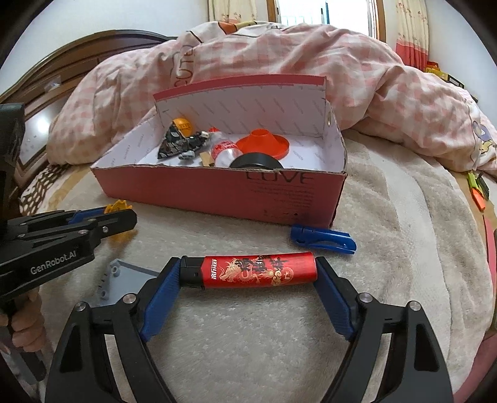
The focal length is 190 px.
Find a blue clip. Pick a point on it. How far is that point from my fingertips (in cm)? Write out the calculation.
Where the fingertips would meet: pixel (250, 260), depth ≈ 12.9 cm
Blue clip: pixel (323, 239), depth ≈ 12.5 cm
Forward = object depth − fingertip depth = 12.5 − 12.9 = -0.4 cm
Right of the fingertips ≈ 5.1 cm
Down from the fingertips ≈ -1.5 cm
Distance = √(forward² + right² + down²) = √((-0.4)² + 5.1² + (-1.5)²) = 5.3 cm
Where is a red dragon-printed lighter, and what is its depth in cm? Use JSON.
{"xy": [255, 271], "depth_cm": 10.3}
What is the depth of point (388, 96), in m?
0.18
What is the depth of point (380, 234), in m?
0.13
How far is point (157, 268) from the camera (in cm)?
13.1
